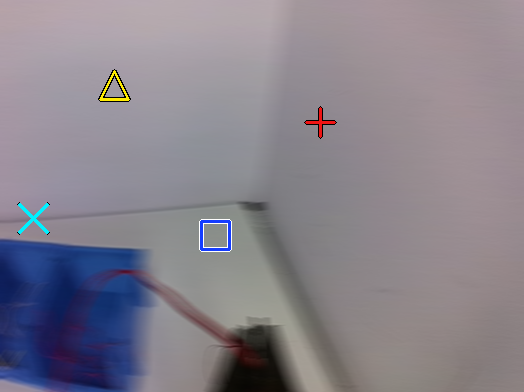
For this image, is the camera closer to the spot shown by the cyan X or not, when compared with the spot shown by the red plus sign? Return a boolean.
False
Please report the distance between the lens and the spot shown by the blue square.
Roughly 648 mm
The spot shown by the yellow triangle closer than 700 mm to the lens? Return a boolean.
True
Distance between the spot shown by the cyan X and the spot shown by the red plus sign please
Roughly 743 mm
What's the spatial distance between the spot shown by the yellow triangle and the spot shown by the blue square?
Roughly 406 mm
